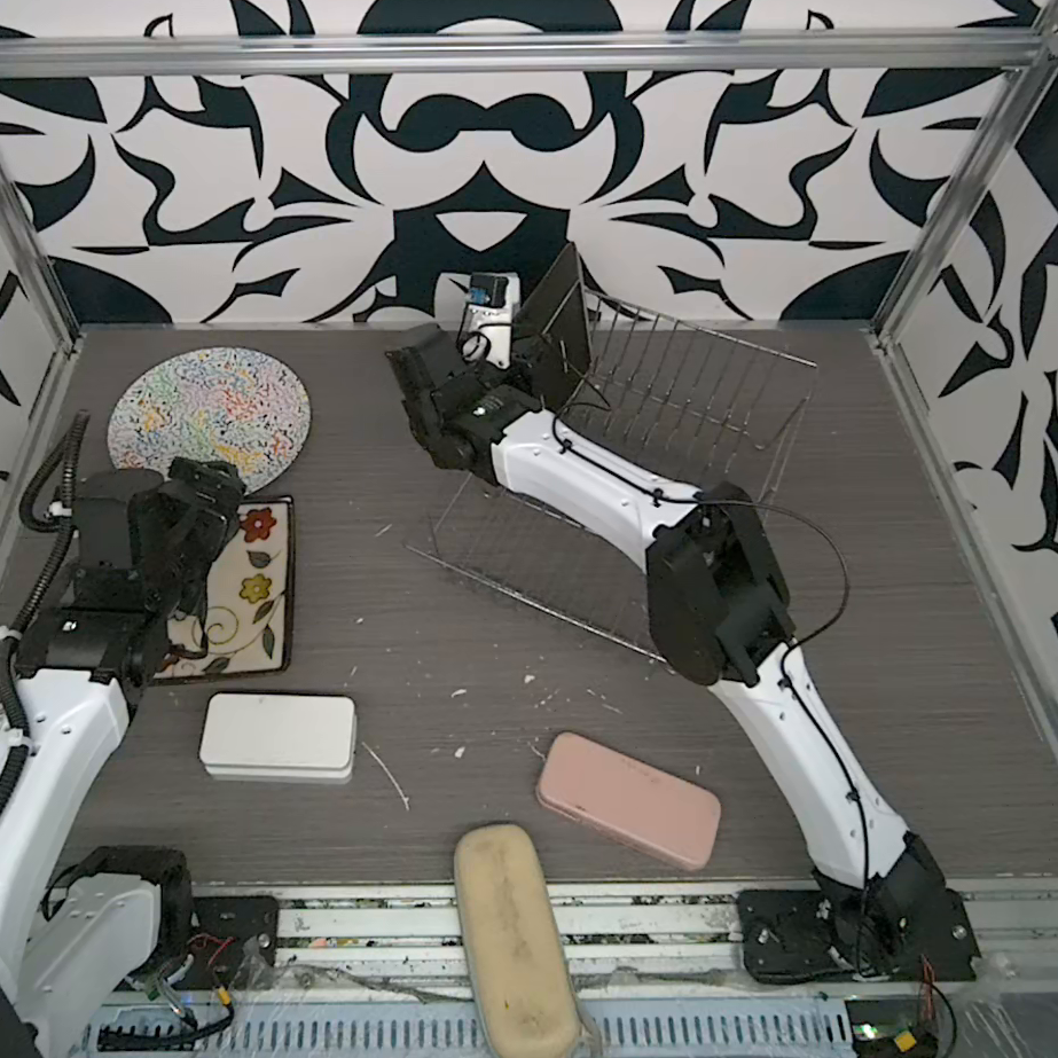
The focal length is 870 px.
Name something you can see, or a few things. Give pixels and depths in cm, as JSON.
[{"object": "white rectangular case", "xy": [249, 738], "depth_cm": 81.7}, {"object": "pink rectangular case", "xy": [672, 815], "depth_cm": 80.2}]
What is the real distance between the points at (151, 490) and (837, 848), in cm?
57.5
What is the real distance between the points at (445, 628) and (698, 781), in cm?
29.3
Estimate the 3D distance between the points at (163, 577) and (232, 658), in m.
0.254
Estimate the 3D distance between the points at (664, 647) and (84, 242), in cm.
92.7
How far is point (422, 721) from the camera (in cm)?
88.5
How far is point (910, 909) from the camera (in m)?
0.656
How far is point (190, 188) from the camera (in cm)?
111.8
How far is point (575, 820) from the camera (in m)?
0.807
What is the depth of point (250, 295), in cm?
124.0
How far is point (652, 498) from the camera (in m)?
0.653
